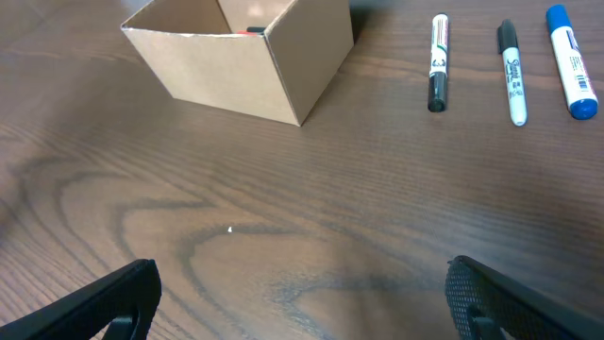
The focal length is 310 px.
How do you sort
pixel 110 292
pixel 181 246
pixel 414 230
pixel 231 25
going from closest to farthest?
pixel 110 292 < pixel 414 230 < pixel 181 246 < pixel 231 25

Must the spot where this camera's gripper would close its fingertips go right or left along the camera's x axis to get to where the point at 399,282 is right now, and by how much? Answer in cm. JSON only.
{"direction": "right", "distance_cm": 6.4}

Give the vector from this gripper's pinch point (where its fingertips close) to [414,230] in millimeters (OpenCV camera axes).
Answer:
(80, 8, 115)

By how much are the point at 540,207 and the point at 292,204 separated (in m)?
0.170

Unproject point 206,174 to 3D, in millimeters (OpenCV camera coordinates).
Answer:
(-89, 5, 294)

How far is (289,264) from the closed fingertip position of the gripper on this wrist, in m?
0.129

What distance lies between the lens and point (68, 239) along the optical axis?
29.2 cm

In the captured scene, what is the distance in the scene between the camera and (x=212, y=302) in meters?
0.218

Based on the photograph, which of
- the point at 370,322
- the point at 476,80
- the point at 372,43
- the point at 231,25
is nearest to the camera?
the point at 370,322

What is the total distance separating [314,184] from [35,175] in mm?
356

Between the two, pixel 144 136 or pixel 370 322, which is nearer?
pixel 370 322

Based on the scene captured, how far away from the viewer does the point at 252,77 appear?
0.880ft

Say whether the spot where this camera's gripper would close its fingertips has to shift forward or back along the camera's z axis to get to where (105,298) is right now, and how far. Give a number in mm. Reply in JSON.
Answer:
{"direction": "back", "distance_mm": 23}

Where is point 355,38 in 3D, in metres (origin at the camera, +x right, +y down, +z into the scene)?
(0.067, -0.155, 0.363)

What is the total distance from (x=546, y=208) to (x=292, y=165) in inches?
7.28

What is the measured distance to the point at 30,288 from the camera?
0.269 metres

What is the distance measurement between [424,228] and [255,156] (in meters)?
0.160

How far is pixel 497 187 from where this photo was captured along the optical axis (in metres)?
0.212

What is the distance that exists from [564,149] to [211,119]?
0.315m

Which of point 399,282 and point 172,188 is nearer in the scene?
point 399,282

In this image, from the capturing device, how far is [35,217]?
32.4cm

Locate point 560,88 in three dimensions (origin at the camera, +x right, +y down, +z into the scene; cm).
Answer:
(21.2, -6.5, 24.6)

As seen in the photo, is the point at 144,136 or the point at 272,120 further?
the point at 144,136

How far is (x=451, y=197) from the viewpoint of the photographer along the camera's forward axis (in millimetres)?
216

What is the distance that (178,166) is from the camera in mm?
311

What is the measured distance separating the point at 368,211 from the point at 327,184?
0.134 feet

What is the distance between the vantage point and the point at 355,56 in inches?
13.46
